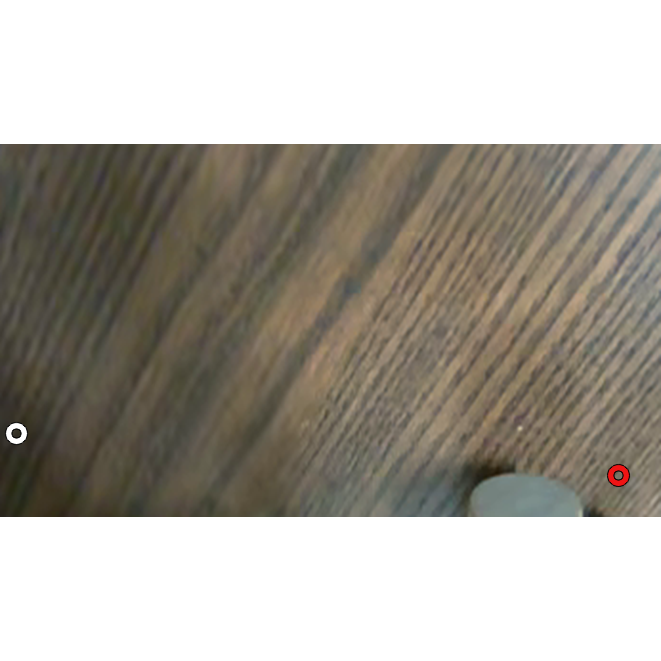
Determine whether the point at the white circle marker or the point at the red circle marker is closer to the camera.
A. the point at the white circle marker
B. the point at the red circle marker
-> B
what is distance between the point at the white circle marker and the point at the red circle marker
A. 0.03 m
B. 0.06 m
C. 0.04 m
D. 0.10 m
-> D
